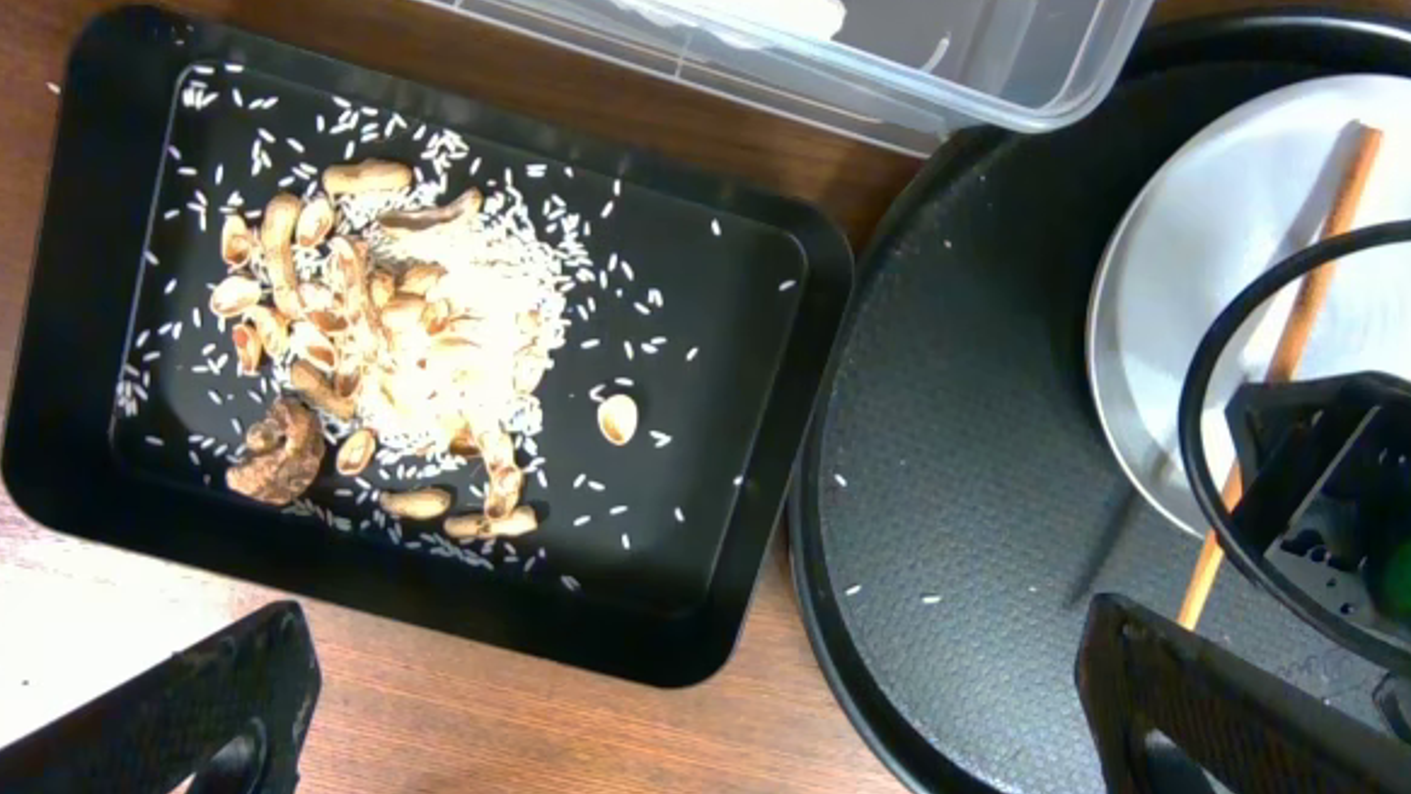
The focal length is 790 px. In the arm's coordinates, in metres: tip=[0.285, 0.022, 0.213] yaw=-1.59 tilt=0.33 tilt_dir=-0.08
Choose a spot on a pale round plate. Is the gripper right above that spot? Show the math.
Pale round plate: pixel (1230, 206)
Where the gripper would land: (689, 375)
Offset right in the image ≈ 0.214 m
Offset up in the image ≈ 0.070 m
Image right, in the arm's axes = (cos(yaw), sin(yaw)) = (cos(-1.59), sin(-1.59)) = (-0.019, -1.000)
Image up, in the arm's axes = (-sin(yaw), cos(yaw)) = (1.000, -0.019)
Move = offset right × image right + offset up × image up = 0.214 × (-0.019, -1.000) + 0.070 × (1.000, -0.019) = (0.066, -0.215) m
Goal = tip + move = (0.285, 0.022) + (0.066, -0.215) = (0.351, -0.193) m
Distance to move = √(0.066² + (-0.215)²) = 0.225 m
Lined up (within 0.02 m)? 0.225 ≥ 0.02, so no
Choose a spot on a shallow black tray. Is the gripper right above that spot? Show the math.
Shallow black tray: pixel (596, 603)
Where the gripper would land: (689, 375)
Offset right in the image ≈ -0.037 m
Offset up in the image ≈ -0.098 m
Image right, in the arm's axes = (cos(yaw), sin(yaw)) = (cos(-1.59), sin(-1.59)) = (-0.019, -1.000)
Image up, in the arm's axes = (-sin(yaw), cos(yaw)) = (1.000, -0.019)
Move = offset right × image right + offset up × image up = -0.037 × (-0.019, -1.000) + (-0.098) × (1.000, -0.019) = (-0.097, 0.039) m
Goal = tip + move = (0.285, 0.022) + (-0.097, 0.039) = (0.188, 0.061) m
Distance to move = √((-0.097)² + 0.039²) = 0.105 m
Lined up (within 0.02 m)? 0.105 ≥ 0.02, so no
